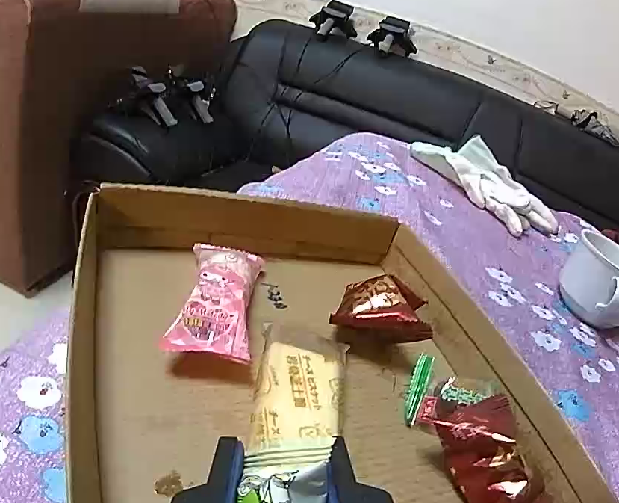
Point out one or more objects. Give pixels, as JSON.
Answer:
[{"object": "cardboard tray", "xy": [84, 395]}]

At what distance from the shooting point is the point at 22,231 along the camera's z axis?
1131 millimetres

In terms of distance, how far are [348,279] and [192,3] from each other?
1445mm

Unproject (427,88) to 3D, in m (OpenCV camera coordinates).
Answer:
(0.382, -0.539, 1.400)

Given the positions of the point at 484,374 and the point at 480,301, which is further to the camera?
the point at 480,301

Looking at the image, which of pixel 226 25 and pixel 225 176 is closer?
pixel 225 176

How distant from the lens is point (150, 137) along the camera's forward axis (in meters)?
1.165

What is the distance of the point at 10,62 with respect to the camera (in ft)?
2.919

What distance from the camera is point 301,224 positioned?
29.6cm

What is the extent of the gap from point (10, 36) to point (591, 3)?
1.821 meters

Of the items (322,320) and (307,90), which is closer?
(322,320)

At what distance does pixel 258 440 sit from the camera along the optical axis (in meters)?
0.161

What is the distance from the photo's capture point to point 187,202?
0.855 feet

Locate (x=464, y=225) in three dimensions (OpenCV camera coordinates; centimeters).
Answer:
(16.6, -3.2, 47.4)

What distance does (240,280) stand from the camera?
23.0 centimetres

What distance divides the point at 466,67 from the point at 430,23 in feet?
0.680

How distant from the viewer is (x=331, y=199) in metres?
0.410

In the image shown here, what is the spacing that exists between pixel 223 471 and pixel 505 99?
5.202ft
